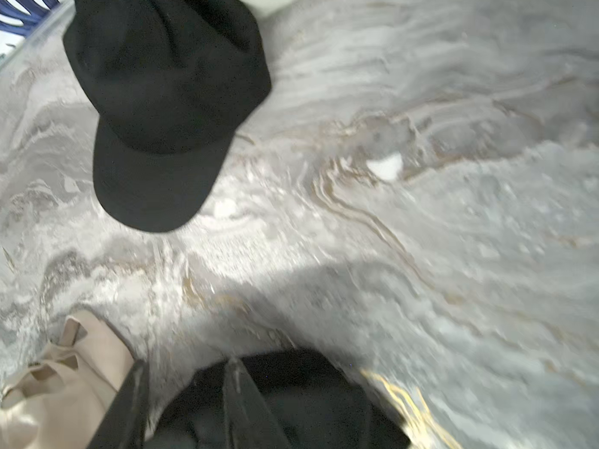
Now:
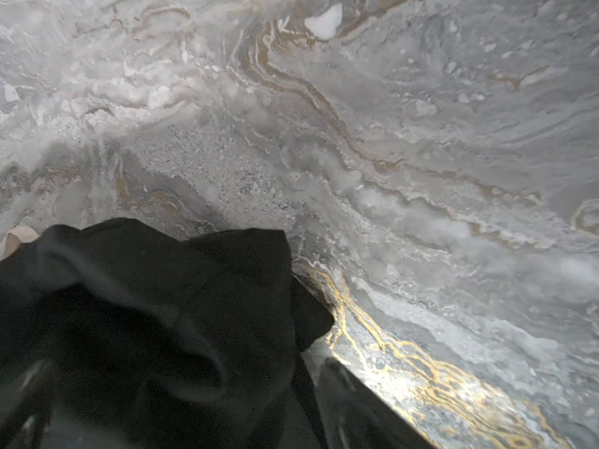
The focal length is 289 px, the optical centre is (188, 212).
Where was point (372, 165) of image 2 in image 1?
[441, 296]
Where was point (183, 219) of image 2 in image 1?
[252, 322]
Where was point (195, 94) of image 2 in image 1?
[261, 211]
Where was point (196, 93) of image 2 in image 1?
[263, 210]
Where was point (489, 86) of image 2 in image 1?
[548, 242]
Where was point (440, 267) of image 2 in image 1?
[519, 397]
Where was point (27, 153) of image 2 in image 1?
[87, 241]
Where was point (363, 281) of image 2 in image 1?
[443, 403]
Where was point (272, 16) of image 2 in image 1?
[334, 155]
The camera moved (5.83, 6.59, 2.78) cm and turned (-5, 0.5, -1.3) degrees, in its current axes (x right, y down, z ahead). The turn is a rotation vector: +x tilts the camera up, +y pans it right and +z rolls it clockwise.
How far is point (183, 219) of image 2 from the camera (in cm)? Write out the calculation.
In image 1: (252, 322)
Lens distortion: small, but non-square pixels can throw off triangulation
Estimated depth ≈ 23.9 cm
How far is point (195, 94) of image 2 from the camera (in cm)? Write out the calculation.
In image 1: (261, 211)
Lens distortion: small, but non-square pixels can throw off triangulation
Estimated depth ≈ 23.0 cm
